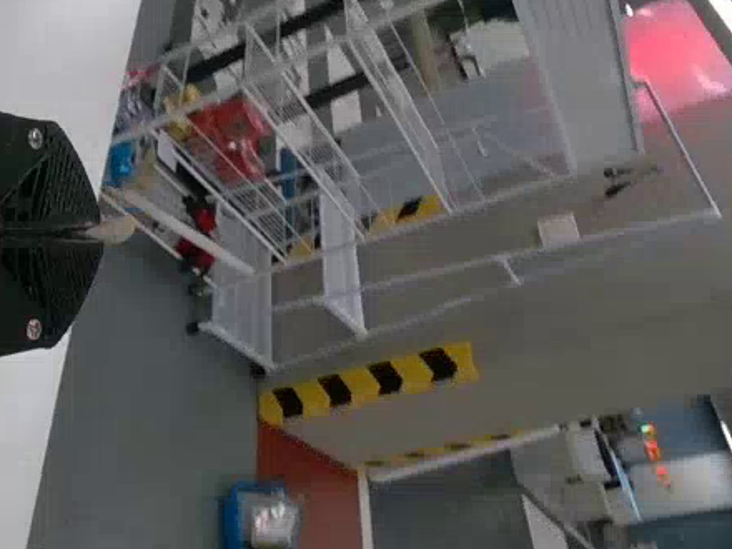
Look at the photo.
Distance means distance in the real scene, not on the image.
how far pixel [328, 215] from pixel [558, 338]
32.9 in

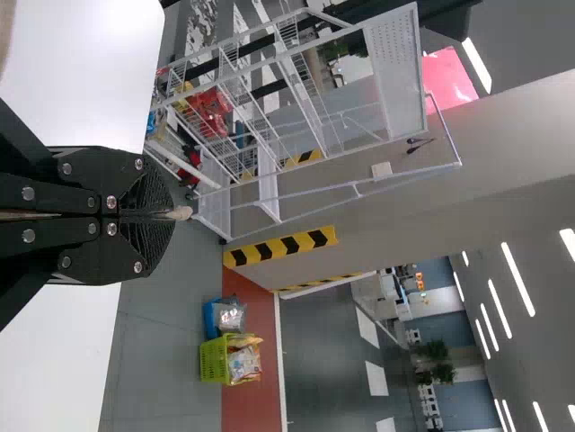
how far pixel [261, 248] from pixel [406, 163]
42.3 in

